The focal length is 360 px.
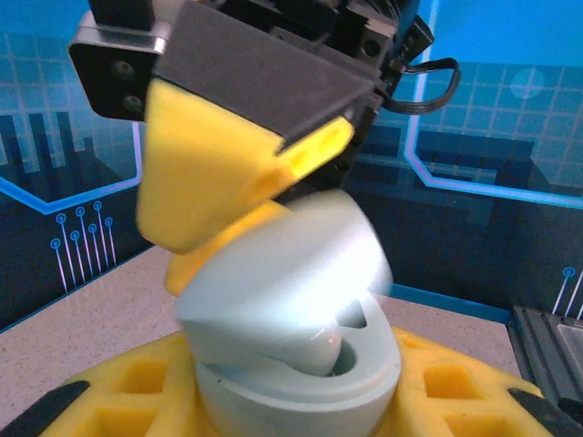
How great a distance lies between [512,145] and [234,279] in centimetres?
62.5

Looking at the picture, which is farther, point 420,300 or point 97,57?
point 420,300

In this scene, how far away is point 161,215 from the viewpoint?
87 millimetres

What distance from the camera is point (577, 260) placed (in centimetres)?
57.7

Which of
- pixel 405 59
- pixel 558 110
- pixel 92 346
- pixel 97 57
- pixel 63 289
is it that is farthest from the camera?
pixel 63 289

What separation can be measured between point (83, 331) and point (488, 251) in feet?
2.210

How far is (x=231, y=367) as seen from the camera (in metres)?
0.060

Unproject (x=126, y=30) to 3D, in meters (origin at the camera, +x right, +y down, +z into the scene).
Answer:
(-0.067, -0.076, 0.143)

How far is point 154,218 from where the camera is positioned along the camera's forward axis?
0.087 metres

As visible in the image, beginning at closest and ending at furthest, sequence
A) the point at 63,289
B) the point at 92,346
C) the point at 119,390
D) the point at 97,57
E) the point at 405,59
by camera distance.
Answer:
the point at 119,390 → the point at 97,57 → the point at 405,59 → the point at 92,346 → the point at 63,289

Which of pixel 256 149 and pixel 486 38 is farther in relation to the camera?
pixel 486 38

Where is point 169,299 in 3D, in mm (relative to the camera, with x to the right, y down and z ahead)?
(-208, 139, 606)

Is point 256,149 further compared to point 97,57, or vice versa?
point 97,57

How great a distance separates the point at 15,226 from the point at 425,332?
65.0cm

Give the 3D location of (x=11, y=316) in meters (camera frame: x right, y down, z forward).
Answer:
(-0.434, 0.153, 0.544)

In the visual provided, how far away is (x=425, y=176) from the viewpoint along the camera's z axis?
0.623 meters

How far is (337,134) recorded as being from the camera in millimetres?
102

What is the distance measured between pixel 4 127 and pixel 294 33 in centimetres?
55.2

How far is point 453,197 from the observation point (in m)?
0.617

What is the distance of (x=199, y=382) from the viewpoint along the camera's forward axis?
6.4cm

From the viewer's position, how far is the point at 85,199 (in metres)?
0.629

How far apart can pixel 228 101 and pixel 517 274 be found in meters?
0.686
